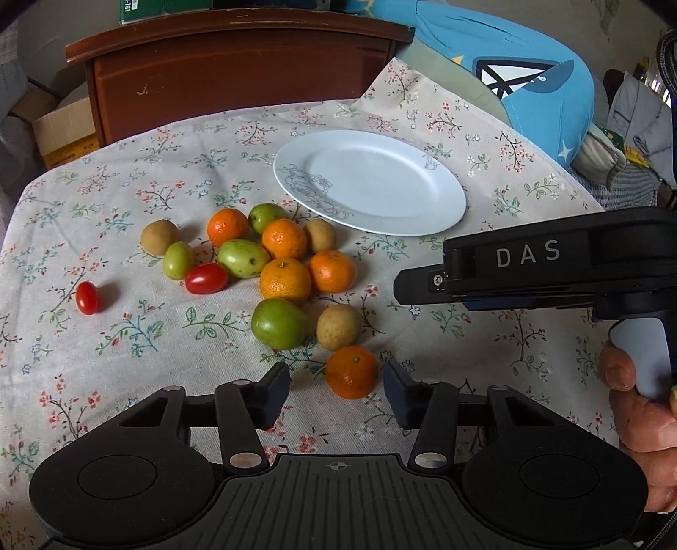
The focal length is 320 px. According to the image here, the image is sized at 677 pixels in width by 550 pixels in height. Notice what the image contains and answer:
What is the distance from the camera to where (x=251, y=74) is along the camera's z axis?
0.340m

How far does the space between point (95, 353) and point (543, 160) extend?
461 millimetres

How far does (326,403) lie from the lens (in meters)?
0.170

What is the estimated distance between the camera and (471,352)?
20.5cm

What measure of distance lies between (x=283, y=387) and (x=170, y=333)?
0.102m

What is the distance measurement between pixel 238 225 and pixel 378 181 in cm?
16.9

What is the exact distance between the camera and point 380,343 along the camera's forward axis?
0.655 feet

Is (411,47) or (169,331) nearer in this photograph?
(169,331)

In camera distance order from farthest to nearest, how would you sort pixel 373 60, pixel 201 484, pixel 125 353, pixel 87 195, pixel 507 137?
pixel 373 60 → pixel 507 137 → pixel 87 195 → pixel 125 353 → pixel 201 484

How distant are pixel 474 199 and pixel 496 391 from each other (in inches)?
12.04

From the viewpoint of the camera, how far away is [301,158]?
1.043ft

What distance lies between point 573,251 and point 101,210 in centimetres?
35.1

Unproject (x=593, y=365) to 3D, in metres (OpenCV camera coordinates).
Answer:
(0.229, 0.065, 0.211)

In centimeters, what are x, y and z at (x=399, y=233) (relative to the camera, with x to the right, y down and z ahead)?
(4.9, -4.8, 25.2)

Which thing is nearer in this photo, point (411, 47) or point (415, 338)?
point (415, 338)

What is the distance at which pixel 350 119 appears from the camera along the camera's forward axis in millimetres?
416

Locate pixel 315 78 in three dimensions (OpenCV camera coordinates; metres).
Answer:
(-0.036, -0.318, 0.389)

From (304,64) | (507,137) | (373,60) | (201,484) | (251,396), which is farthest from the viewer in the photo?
(373,60)

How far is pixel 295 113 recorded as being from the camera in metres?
0.411

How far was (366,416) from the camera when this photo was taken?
0.549 ft

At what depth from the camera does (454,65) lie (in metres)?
0.335

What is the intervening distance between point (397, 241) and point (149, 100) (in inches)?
13.98

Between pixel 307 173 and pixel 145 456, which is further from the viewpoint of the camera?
pixel 307 173
